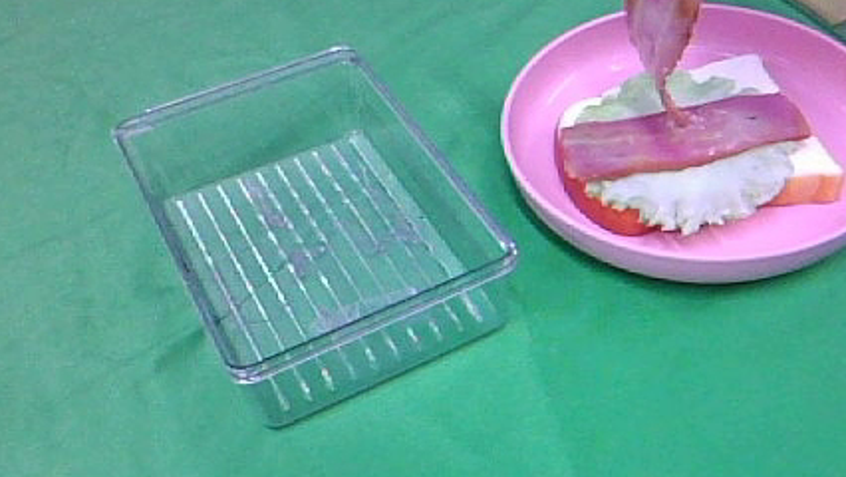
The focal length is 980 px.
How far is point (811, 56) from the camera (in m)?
0.56
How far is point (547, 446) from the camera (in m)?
0.42
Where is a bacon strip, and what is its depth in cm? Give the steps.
Position in the image: (715, 130)
Edges: (563, 157), (802, 116)
Size in the image = √((802 - 563)² + (157 - 116)²) = 242 px
Real size ≈ 12.6 cm
Depth = focal length · real size / size in the image = 980 · 12.6 / 242 = 51.0 cm
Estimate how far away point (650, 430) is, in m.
0.42
